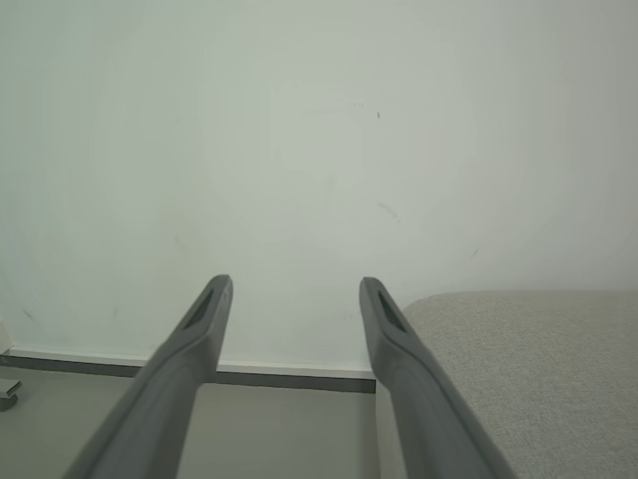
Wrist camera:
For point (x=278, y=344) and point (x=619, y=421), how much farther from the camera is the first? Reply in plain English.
Along the optical axis, point (x=278, y=344) is offset behind point (x=619, y=421) by 18.9 inches.

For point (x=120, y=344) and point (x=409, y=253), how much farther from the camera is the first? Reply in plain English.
Along the optical axis, point (x=120, y=344) is offset behind point (x=409, y=253) by 5.6 inches.

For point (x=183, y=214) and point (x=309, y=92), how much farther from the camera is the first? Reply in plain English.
Along the optical axis, point (x=183, y=214) is offset behind point (x=309, y=92) by 3.5 inches.

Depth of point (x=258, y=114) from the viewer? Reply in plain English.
Seen from the camera, point (x=258, y=114) lies at a depth of 22.5 inches.

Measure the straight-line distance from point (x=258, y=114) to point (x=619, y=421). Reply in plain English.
The vector from point (x=258, y=114) to point (x=619, y=421) has a length of 23.5 inches.

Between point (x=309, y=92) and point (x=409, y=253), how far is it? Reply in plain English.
Point (x=409, y=253) and point (x=309, y=92) sit about 13.4 inches from each other.

